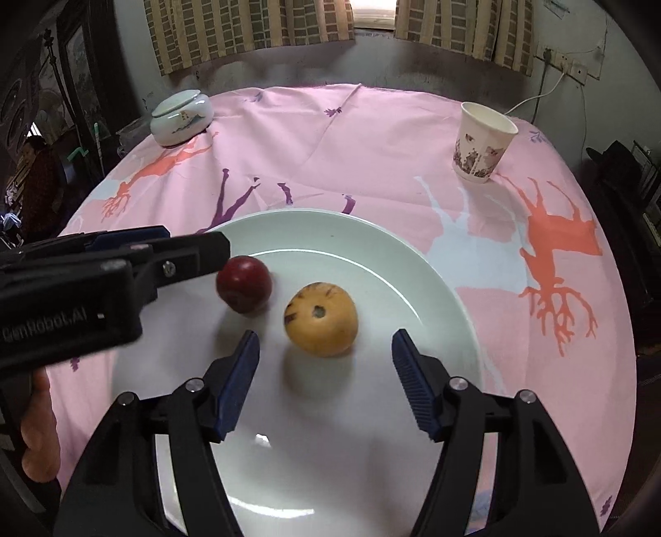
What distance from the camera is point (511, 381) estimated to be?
0.136 metres

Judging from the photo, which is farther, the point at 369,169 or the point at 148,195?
the point at 148,195

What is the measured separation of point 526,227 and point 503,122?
0.417 ft

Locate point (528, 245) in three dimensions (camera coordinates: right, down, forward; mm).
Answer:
(197, -24, 190)

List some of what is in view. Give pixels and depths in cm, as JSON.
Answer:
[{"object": "printed paper cup", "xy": [483, 141], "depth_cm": 20.7}, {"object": "white plate", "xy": [413, 264], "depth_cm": 16.7}, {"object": "dark red fruit", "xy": [244, 283], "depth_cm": 15.8}, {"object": "white lidded ceramic jar", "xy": [181, 118], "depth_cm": 34.7}, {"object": "yellow-orange speckled fruit", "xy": [321, 319], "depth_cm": 14.3}]

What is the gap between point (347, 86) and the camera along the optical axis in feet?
1.376

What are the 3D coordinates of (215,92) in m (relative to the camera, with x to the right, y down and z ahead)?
(-0.533, -0.847, 0.907)

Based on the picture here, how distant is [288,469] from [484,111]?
391 mm

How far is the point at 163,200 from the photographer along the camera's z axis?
0.900 feet

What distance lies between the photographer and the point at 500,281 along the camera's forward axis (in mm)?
177

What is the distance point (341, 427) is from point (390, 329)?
7.3cm

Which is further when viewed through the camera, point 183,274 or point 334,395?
point 334,395

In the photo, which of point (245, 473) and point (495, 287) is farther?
point (495, 287)

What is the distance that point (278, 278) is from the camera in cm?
19.3

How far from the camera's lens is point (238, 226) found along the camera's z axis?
0.196 metres

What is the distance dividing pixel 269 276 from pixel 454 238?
6.35 inches

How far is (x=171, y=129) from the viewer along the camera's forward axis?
35.2cm

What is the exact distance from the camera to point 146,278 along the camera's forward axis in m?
0.069
